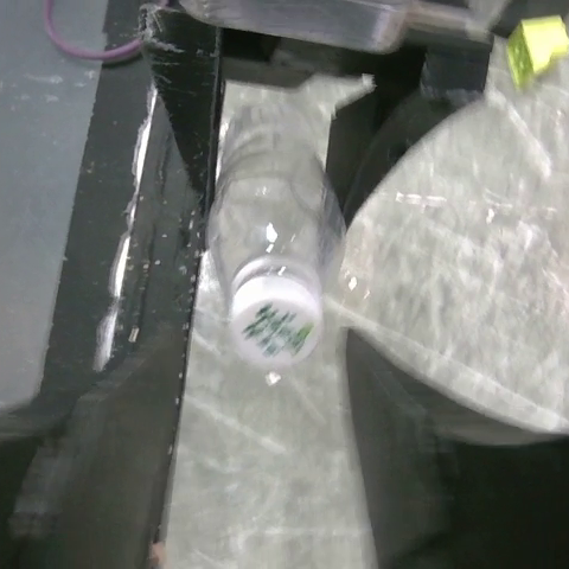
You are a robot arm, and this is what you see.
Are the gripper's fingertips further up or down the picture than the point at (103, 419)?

up

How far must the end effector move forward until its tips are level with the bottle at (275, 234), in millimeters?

40 millimeters

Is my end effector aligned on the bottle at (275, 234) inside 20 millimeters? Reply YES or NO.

YES

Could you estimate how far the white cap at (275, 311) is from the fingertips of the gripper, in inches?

0.5 inches

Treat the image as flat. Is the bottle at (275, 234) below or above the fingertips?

above

